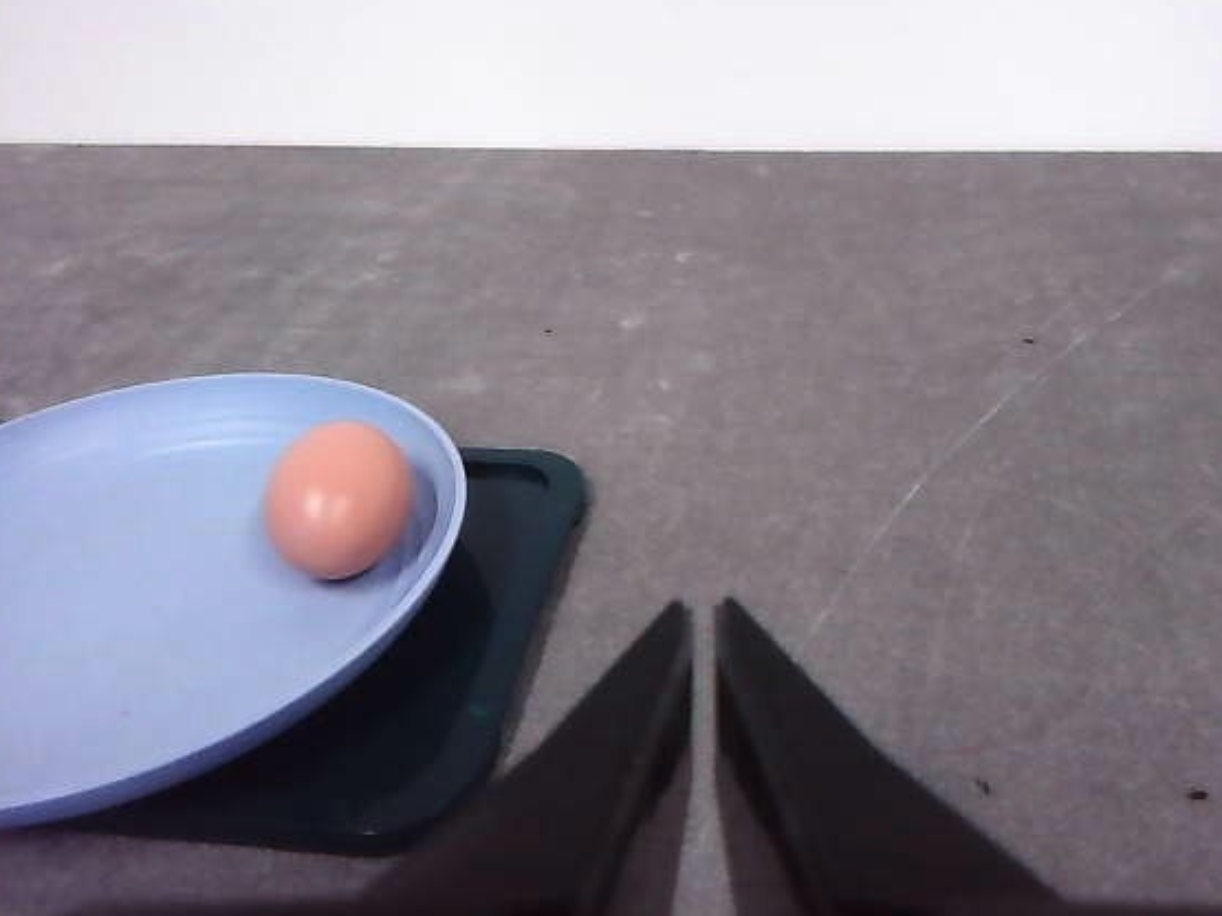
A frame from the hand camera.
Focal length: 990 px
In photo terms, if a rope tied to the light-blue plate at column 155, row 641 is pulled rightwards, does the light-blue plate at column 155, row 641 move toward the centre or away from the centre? toward the centre
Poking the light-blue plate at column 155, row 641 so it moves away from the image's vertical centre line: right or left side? right
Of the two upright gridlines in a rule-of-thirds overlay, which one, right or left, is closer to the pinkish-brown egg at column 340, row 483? left
